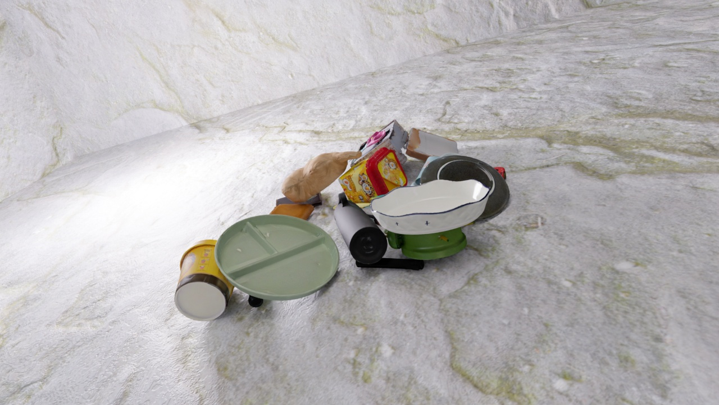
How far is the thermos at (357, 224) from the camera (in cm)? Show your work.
Opposite edges: (338, 196), (382, 258)
Physical span across the line of sight ~ 14.7 cm
Apparent span = sqrt((382 - 338)**2 + (258 - 196)**2) = 76 px
Focal length ~ 520 px
Depth = focal length * physical span / apparent span = 520 * 14.7 / 76 = 100.6 cm
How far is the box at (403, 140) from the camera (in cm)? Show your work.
Opposite edges: (359, 148), (457, 143)
Physical span across the line of sight ~ 25.0 cm
Apparent span = sqrt((457 - 359)**2 + (148 - 143)**2) = 98 px
Depth = focal length * physical span / apparent span = 520 * 25.0 / 98 = 132.7 cm
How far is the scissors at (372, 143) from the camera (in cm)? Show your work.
Opposite edges: (349, 163), (387, 130)
Physical span across the line of sight ~ 12.6 cm
Apparent span = sqrt((387 - 349)**2 + (163 - 130)**2) = 50 px
Depth = focal length * physical span / apparent span = 520 * 12.6 / 50 = 131.0 cm
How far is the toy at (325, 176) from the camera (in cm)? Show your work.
Opposite edges: (289, 199), (358, 151)
Physical span across the line of sight ~ 20.3 cm
Apparent span = sqrt((358 - 289)**2 + (199 - 151)**2) = 84 px
Depth = focal length * physical span / apparent span = 520 * 20.3 / 84 = 125.7 cm
